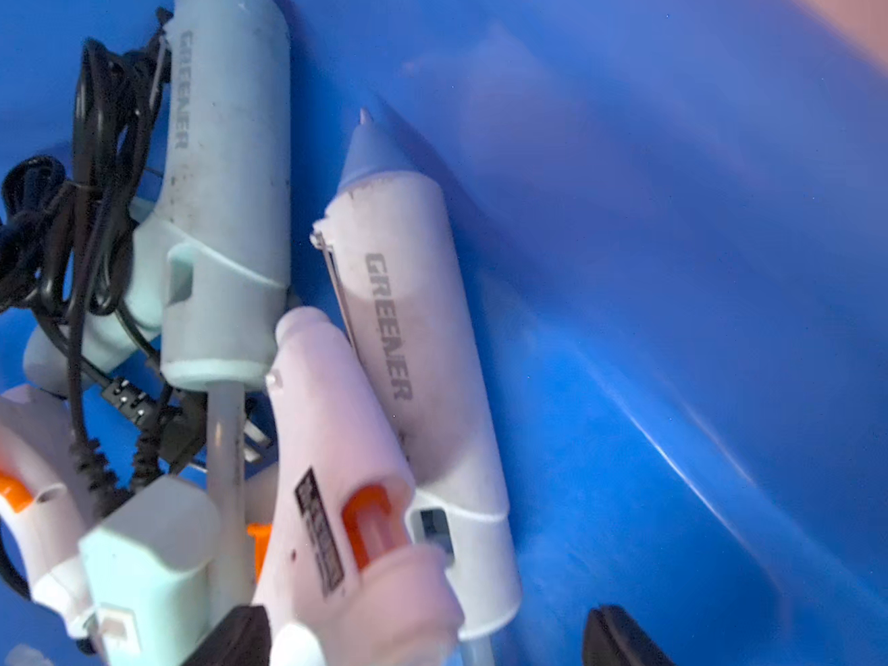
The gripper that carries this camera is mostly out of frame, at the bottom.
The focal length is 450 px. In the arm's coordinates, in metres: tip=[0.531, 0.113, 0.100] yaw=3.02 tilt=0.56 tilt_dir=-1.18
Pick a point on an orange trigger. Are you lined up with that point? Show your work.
Orange trigger: at (350, 504)
Spot straight below the gripper: (438, 633)
Error right in the picture ≈ -0.022 m
Error up in the picture ≈ 0.024 m
Picture right, in the arm's axes = (cos(yaw), sin(yaw)) = (cos(3.02), sin(3.02)) = (-0.993, 0.121)
Picture up, in the arm's axes = (-sin(yaw), cos(yaw)) = (-0.121, -0.993)
Move = error right × picture right + error up × picture up = -0.022 × (-0.993, 0.121) + 0.024 × (-0.121, -0.993) = (0.019, -0.026) m
Target = tip + move = (0.531, 0.113) + (0.019, -0.026) = (0.550, 0.087) m
Distance to move = √(0.019² + (-0.026)²) = 0.032 m
Lined up (within 0.02 m)? 0.032 ≥ 0.02, so no
